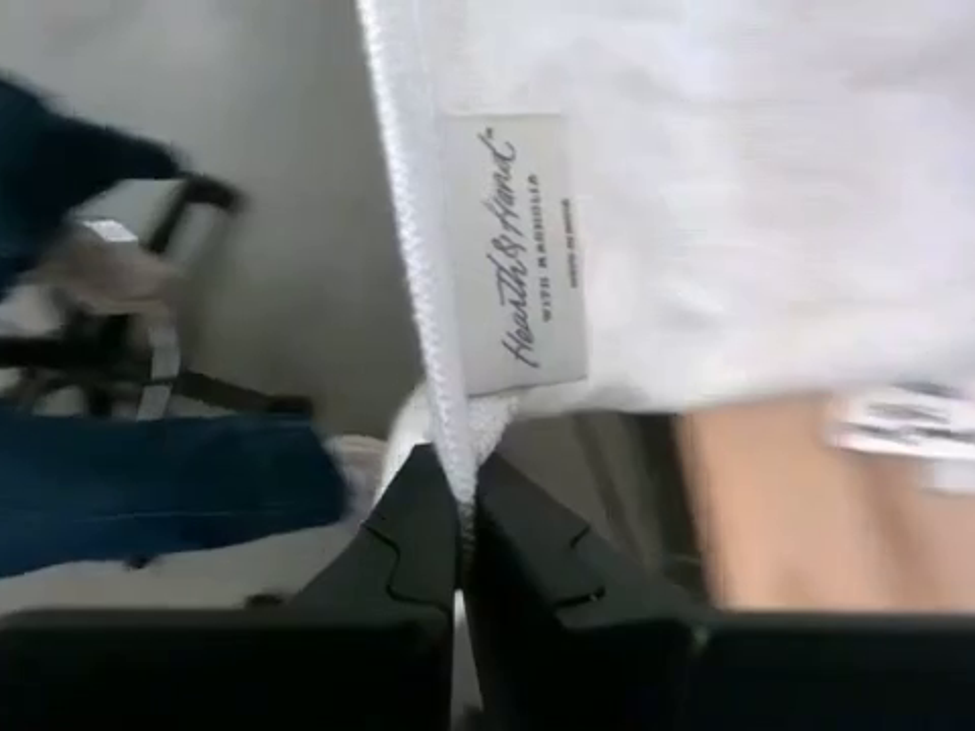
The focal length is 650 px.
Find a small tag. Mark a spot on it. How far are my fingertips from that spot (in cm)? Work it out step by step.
Where the fingertips would meet: at (454, 475), depth ≈ 10.9 cm
Small tag: at (915, 419), depth ≈ 22.6 cm
Ahead = object depth − fingertip depth = 22.6 − 10.9 = 11.7 cm
Right of the fingertips ≈ 17.3 cm
Down from the fingertips ≈ 0.1 cm
Total distance = √(ahead² + right² + down²) = √(11.7² + 17.3² + 0.1²) = 20.9 cm
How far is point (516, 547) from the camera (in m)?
0.070
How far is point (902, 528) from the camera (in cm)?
22.7
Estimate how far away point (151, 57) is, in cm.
123.0
